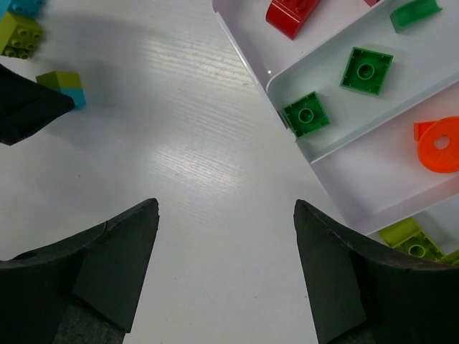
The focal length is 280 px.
Query: lateral offset of the white tray @ (337, 179) from the gripper fingers? No need to be exact.
Result: Looks like 0.10 m right.
Query: Lateral shift needed to align the end effector with the red lego @ (290, 14)? No need to be exact.
Result: Just about 0.05 m right.
Query: How far ahead of your fingertips is the white tray @ (337, 179), counting only the way the gripper faces? No need to be exact.
Result: Approximately 0.09 m.
Query: How far does the arm still need to advance before the fingertips are even with the red lego @ (290, 14)? No need to be exact.
Result: The red lego @ (290, 14): 0.18 m.
